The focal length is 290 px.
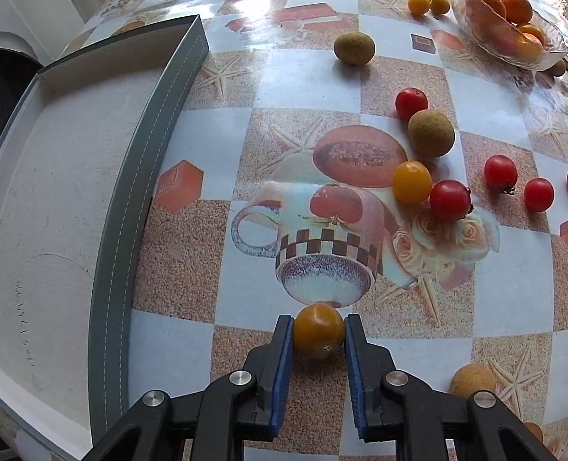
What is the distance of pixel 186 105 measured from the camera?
176 mm

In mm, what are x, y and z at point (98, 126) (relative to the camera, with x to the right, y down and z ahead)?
(-146, -81, 178)

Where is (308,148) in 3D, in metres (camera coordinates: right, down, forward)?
(0.013, -0.046, 0.155)

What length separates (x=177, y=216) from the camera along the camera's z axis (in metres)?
0.151

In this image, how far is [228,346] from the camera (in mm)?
129

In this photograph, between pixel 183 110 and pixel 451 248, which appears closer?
pixel 451 248

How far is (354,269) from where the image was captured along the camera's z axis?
0.438 ft

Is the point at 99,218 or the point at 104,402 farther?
the point at 99,218

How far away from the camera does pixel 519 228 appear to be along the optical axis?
5.09 inches

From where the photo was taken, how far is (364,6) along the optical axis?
0.201m

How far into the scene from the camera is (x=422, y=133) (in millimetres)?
133

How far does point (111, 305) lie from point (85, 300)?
0.132ft

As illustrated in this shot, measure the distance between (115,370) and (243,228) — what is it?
102 mm

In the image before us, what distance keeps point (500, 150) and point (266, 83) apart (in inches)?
6.40

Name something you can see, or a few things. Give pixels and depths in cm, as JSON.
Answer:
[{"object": "yellow tomato", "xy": [318, 330], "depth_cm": 10.7}]

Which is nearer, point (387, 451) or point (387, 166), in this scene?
point (387, 451)

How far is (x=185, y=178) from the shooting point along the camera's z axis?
0.518 feet

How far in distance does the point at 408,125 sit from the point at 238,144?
0.097 metres
